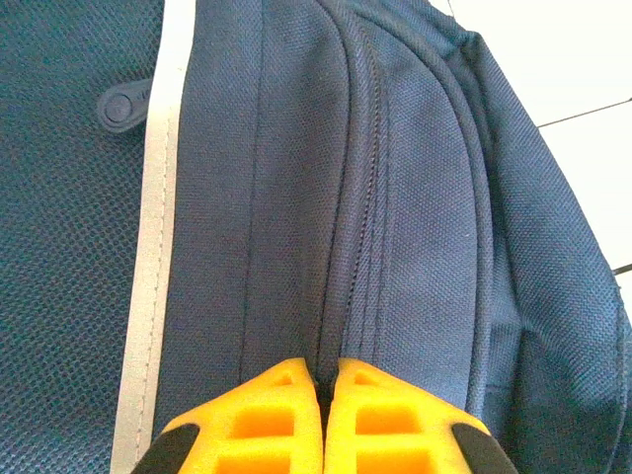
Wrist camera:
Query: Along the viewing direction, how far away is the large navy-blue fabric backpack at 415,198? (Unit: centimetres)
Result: 11.6 cm.
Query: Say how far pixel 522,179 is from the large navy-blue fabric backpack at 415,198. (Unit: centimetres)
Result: I'd say 5.1 cm.
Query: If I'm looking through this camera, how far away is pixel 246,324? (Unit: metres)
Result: Roughly 0.106 m.
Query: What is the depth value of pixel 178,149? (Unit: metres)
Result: Estimated at 0.116 m.
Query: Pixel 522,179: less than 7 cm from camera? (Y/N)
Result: N.
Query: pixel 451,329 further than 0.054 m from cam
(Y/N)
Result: Y.
